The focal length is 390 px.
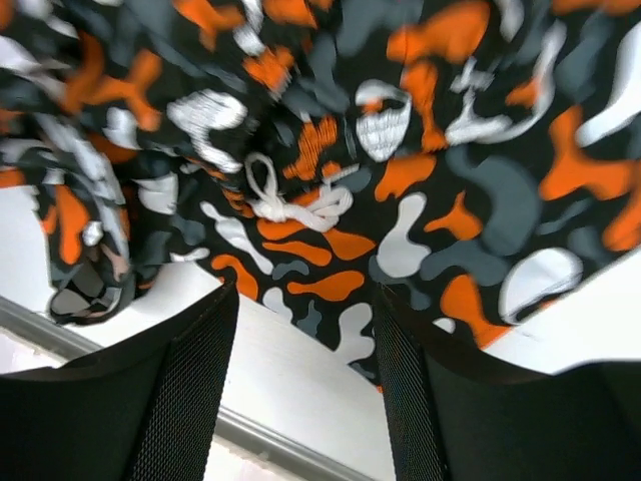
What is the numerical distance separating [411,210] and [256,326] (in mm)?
132

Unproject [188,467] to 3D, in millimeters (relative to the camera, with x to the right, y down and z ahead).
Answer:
(-32, 54, 94)

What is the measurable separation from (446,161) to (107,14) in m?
0.163

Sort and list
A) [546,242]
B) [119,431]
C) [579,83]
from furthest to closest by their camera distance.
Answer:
[546,242], [579,83], [119,431]

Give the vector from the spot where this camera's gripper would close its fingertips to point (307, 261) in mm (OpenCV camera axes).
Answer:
(-1, -8, 81)

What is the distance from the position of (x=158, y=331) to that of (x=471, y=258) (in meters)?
0.164

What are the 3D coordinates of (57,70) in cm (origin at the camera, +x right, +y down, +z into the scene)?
(-10.9, -7.3, 16.1)

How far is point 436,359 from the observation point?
0.077 m

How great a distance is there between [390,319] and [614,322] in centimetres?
16.8

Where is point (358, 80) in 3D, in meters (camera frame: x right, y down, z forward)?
(0.017, -0.076, 0.179)

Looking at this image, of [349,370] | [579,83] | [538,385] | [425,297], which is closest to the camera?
[538,385]

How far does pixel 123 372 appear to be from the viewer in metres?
0.067

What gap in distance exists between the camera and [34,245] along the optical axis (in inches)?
11.64

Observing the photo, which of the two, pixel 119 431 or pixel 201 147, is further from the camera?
pixel 201 147

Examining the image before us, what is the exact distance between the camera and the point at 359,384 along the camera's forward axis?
0.865 ft

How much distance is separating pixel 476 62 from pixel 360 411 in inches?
8.82

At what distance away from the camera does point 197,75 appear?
0.547 ft

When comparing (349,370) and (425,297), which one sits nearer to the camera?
(425,297)

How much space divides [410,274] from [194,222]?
0.131 m

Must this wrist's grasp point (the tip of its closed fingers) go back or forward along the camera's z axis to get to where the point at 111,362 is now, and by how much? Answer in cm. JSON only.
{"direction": "back", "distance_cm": 7.6}

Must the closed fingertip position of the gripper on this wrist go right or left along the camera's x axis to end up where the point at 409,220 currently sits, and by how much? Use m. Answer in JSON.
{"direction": "right", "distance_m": 0.053}

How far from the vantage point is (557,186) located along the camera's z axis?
0.604 feet

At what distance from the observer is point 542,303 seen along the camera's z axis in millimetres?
211

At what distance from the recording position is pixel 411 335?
0.093m

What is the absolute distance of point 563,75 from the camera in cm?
16.9

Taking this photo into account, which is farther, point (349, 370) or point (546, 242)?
point (349, 370)

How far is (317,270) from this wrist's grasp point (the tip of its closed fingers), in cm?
8.2
